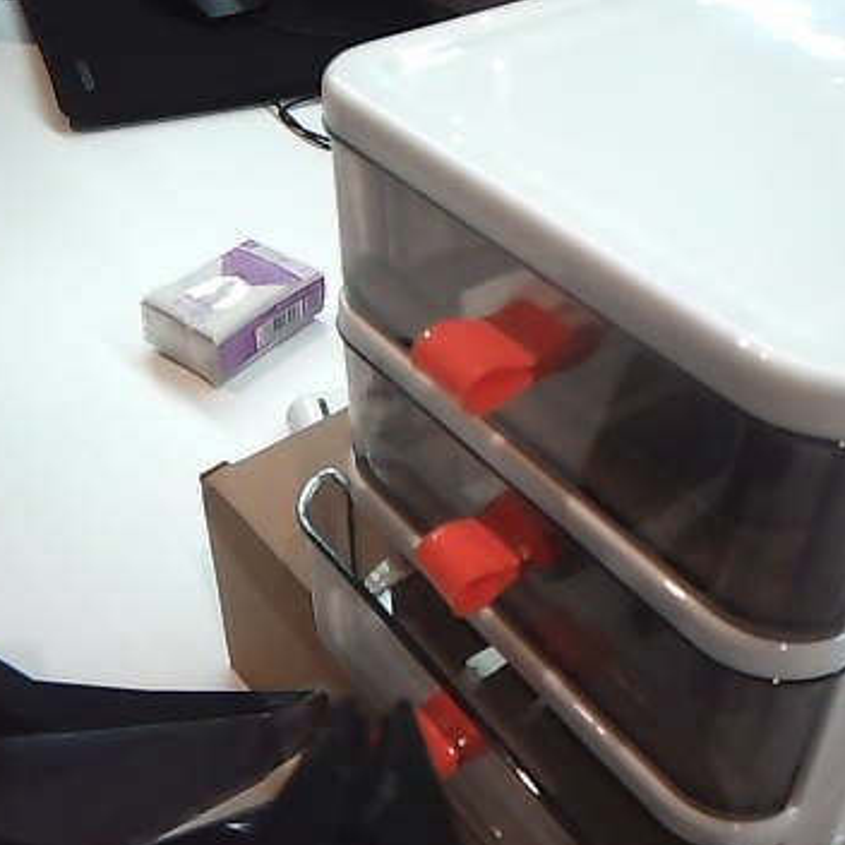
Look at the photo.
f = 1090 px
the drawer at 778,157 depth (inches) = 7.4
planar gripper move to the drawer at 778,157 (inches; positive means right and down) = (2.3, -0.3)
